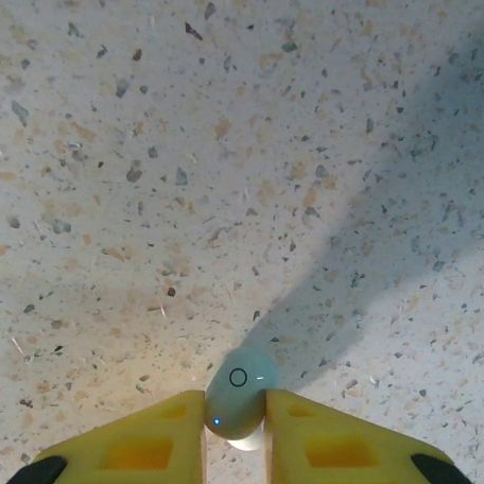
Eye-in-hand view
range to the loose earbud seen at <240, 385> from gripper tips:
0.6 centimeters
